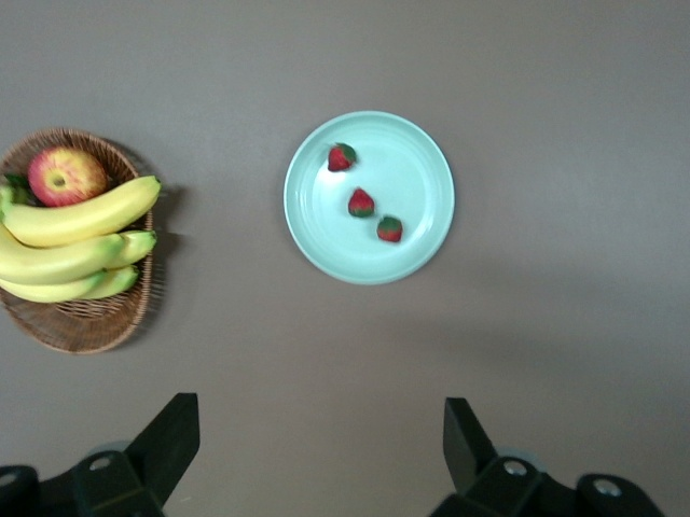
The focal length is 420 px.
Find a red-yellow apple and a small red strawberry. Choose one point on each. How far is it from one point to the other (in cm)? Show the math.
Red-yellow apple: pixel (66, 177), depth: about 46.0 cm
Small red strawberry: pixel (341, 155), depth: about 48.5 cm
Difference in the image plane: about 30.6 cm
Depth difference = 48.5 - 46.0 = 2.5 cm
Straight-line distance = sqrt(difference in the image plane^2 + depth difference^2) = sqrt(30.6^2 + 2.5^2) = 30.7 cm
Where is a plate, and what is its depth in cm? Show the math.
Location: (401, 167)
Edges: (369, 111), (369, 283)
Size in the image = 283 - 111 = 172 px
Actual size: about 20.1 cm
Depth = focal length * actual size / size in the image = 420 * 20.1 / 172 = 49.1 cm
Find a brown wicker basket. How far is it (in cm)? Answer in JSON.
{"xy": [80, 325], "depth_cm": 54.1}
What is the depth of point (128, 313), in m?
0.525
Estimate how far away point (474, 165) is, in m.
0.501
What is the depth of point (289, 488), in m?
0.577
